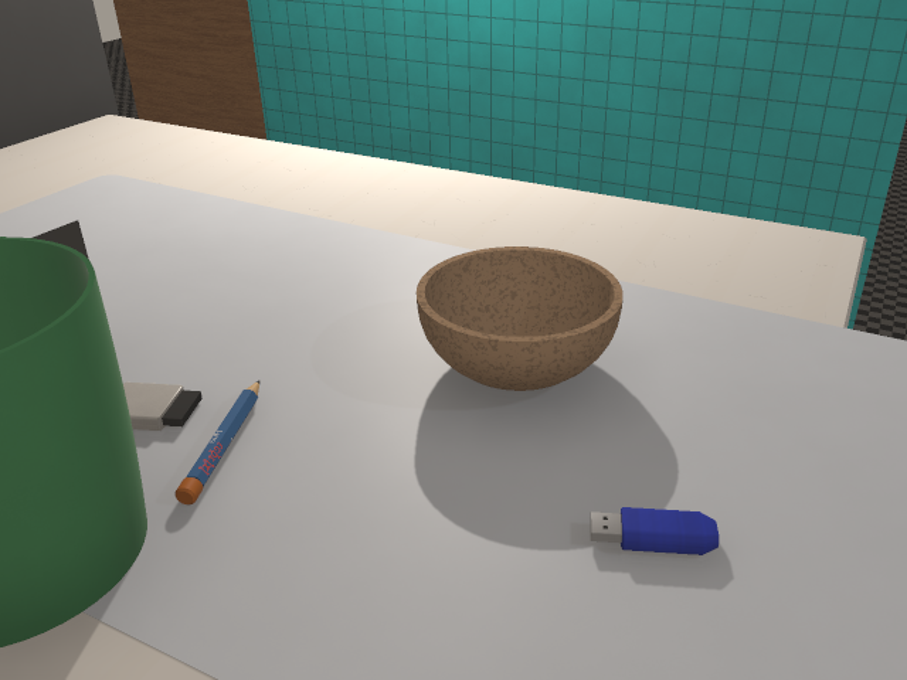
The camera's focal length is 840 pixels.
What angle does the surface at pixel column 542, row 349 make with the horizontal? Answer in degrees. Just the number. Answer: 88
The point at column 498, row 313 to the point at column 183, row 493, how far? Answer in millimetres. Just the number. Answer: 191
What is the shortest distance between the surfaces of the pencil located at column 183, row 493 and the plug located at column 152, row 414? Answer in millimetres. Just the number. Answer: 19
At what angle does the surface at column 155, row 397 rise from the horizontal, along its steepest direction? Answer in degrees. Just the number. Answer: 0
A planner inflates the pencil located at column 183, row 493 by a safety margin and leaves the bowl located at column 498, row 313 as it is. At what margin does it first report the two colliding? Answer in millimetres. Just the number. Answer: 85
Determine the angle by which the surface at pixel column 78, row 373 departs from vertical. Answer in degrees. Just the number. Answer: 1
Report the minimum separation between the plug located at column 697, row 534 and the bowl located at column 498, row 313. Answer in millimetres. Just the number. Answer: 76
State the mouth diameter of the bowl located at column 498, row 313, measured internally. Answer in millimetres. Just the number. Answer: 93
